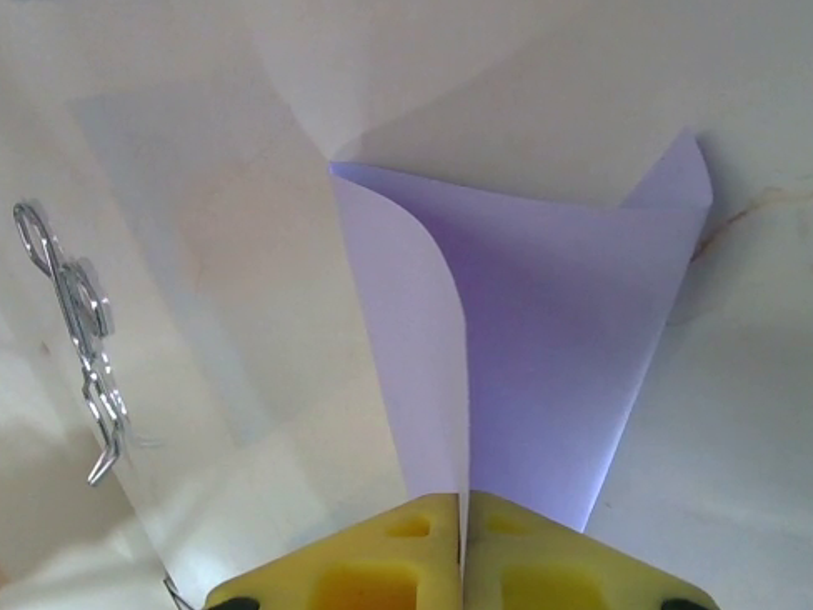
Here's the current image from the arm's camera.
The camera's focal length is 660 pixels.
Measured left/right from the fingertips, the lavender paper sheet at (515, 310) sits one centimetre to the right.
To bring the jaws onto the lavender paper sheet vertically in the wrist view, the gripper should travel two centimetres up.
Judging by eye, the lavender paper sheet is eleven centimetres from the camera.
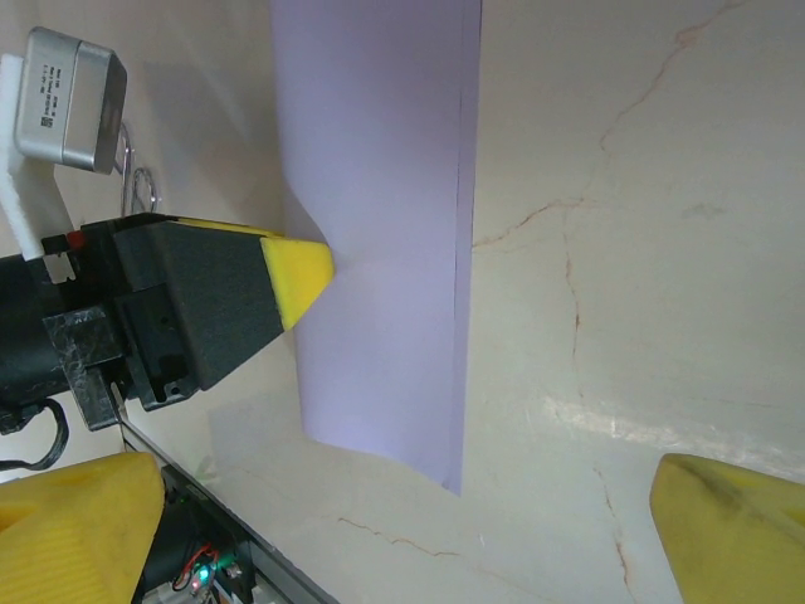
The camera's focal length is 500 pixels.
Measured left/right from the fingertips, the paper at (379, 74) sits one centimetre to the left.
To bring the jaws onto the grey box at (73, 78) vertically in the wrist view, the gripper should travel seven centimetres up.
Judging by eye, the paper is nineteen centimetres from the camera.
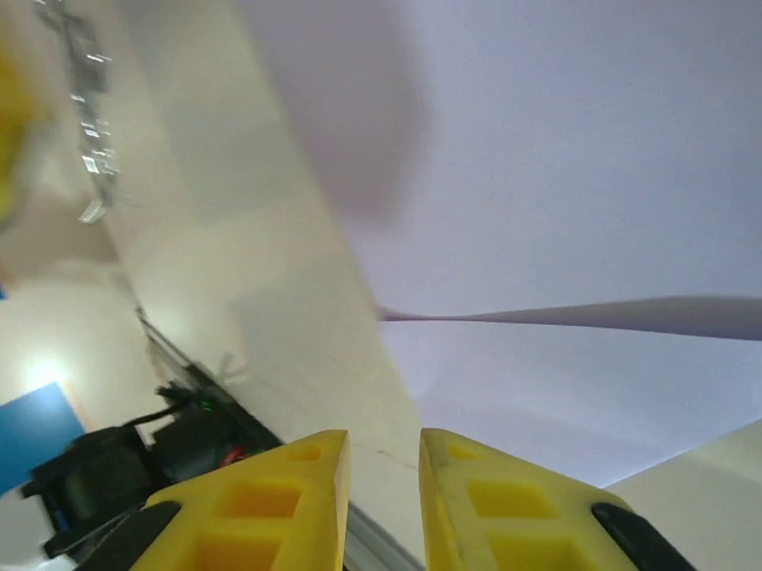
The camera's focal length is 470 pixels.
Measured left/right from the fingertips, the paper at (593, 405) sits five centimetres to the right.
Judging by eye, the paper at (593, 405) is ten centimetres from the camera.
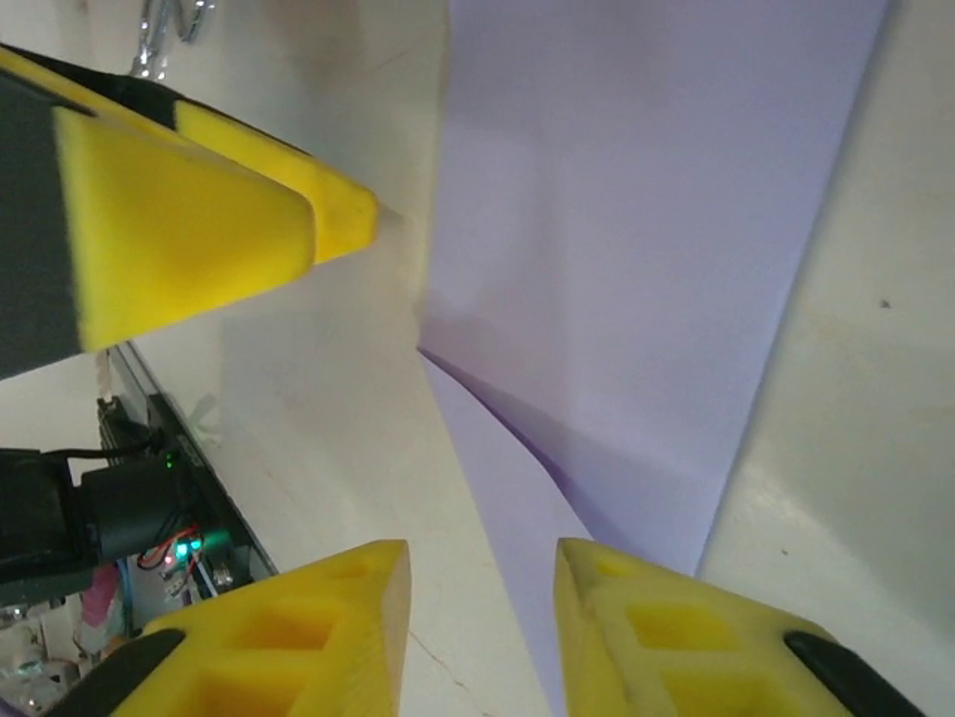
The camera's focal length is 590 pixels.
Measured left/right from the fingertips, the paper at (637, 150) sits three centimetres to the right.
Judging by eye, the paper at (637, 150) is eleven centimetres from the camera.
